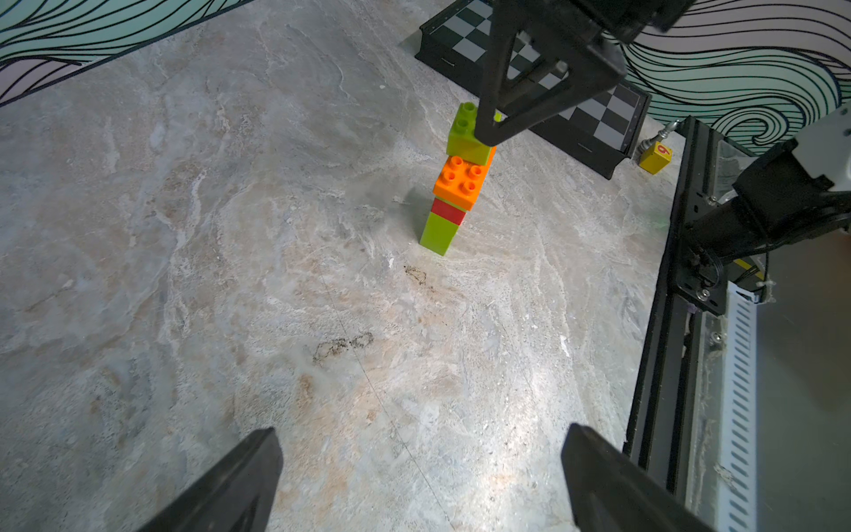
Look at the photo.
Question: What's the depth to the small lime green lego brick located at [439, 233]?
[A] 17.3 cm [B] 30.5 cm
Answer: B

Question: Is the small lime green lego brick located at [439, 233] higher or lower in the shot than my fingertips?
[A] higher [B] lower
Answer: A

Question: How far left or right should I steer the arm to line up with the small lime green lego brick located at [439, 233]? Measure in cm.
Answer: right: 1.9 cm

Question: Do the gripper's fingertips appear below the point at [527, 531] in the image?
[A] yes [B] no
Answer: B

